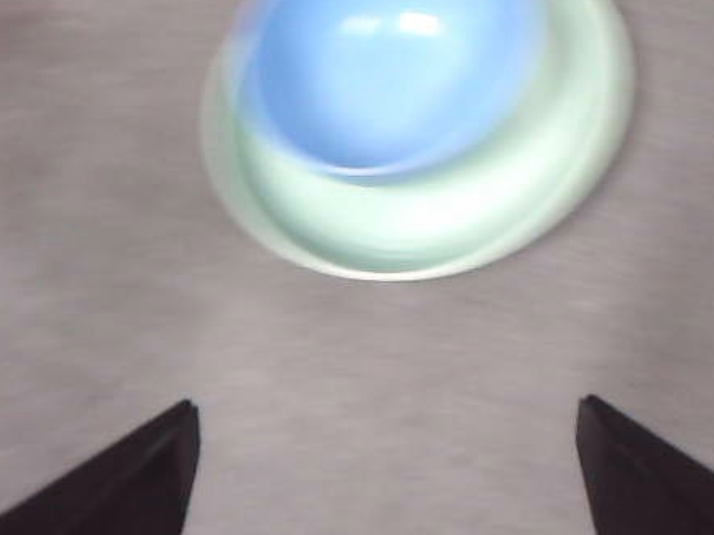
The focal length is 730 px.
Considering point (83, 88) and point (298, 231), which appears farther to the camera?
point (83, 88)

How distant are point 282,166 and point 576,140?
148mm

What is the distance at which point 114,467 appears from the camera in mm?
99

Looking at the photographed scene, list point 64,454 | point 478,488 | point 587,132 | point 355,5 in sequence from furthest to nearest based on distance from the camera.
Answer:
point 355,5 → point 64,454 → point 587,132 → point 478,488

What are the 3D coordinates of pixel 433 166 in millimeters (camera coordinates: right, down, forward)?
(38, -51, 364)

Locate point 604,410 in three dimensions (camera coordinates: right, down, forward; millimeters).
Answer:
(39, 22, 114)

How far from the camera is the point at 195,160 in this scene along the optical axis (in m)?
0.40

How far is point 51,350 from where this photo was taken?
38.1 centimetres

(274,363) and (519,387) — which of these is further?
(274,363)

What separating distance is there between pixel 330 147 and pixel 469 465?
169 millimetres

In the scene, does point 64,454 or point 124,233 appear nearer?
point 64,454

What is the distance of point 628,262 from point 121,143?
0.28 m

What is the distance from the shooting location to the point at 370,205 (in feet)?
1.21

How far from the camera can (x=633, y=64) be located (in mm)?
361

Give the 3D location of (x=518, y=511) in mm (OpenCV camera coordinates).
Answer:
(67, 102, 308)

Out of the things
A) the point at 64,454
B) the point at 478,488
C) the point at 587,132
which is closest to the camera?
the point at 478,488

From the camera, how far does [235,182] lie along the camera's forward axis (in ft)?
1.20

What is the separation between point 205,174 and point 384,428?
0.17 meters

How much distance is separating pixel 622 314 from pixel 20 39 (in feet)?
1.25

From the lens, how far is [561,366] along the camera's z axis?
0.32m

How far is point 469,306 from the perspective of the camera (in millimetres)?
341

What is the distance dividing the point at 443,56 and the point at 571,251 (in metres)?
0.13

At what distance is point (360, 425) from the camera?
33.4 cm
